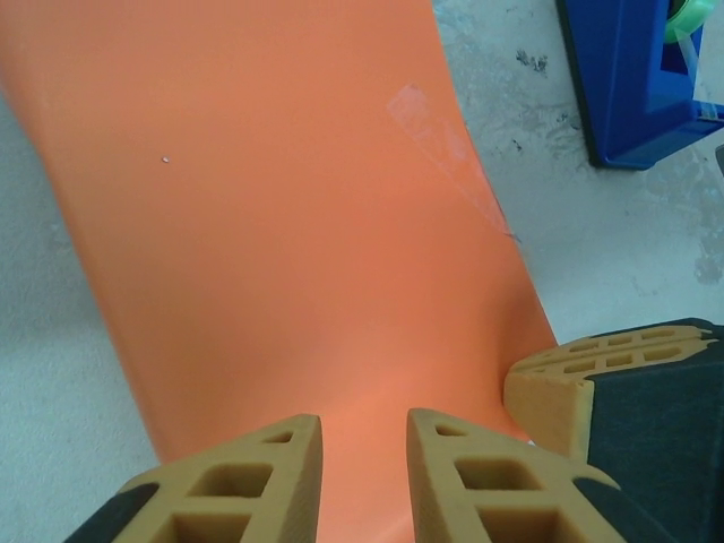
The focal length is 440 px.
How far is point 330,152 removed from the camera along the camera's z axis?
158 mm

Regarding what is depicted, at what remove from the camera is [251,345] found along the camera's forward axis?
13.4 centimetres

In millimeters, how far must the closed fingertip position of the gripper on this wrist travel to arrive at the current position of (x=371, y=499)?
63

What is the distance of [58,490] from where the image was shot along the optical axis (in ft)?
0.538

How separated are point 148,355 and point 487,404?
12.0 centimetres

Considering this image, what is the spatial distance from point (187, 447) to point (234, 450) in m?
0.059

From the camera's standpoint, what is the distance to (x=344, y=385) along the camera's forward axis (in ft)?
0.475

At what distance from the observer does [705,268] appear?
1.180ft

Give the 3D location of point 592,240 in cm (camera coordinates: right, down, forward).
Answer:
(16.6, -2.0, 30.9)

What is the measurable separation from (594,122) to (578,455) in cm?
26.7

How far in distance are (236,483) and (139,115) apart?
0.367 feet

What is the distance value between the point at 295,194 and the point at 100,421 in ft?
0.395

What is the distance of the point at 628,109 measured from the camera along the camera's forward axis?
0.297 metres

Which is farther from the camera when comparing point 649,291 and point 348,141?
point 649,291

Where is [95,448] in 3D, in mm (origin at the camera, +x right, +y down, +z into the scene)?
(-103, 70, 171)

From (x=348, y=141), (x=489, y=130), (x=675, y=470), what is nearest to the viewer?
(x=675, y=470)

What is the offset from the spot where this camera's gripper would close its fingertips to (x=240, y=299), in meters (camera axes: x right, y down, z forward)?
(-0.037, -0.025, 0.041)

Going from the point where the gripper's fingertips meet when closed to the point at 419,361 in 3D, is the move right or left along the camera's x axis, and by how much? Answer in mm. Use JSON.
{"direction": "right", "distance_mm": 21}

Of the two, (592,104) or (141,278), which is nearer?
(141,278)

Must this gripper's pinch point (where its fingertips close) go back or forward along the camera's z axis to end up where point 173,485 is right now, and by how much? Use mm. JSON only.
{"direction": "back", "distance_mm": 30}

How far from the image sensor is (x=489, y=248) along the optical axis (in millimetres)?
183

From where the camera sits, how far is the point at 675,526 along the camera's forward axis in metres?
0.123

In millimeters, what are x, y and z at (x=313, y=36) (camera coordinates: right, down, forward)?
(-16, -83, 157)

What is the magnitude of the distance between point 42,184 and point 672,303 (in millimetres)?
406

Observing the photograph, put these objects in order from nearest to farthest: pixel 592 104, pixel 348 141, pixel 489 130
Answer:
pixel 348 141
pixel 489 130
pixel 592 104

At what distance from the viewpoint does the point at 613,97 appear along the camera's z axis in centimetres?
30.5

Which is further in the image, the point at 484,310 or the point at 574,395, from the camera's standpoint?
the point at 484,310
